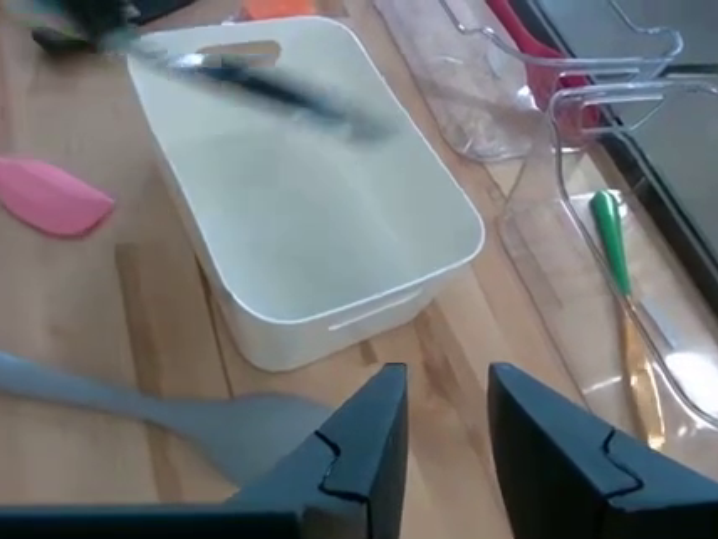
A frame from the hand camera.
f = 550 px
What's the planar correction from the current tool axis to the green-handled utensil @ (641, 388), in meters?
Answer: Right: 0.147 m, down: 0.131 m
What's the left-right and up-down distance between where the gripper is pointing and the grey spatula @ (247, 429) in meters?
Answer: Left: 0.095 m, down: 0.110 m
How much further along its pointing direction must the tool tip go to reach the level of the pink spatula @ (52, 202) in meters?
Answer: Approx. 0.222 m
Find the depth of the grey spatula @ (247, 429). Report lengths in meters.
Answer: Approx. 0.289 m
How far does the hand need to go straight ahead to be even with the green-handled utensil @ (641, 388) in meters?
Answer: Approx. 0.228 m
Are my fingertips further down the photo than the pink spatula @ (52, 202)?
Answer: Yes
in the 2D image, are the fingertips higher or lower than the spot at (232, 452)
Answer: Higher
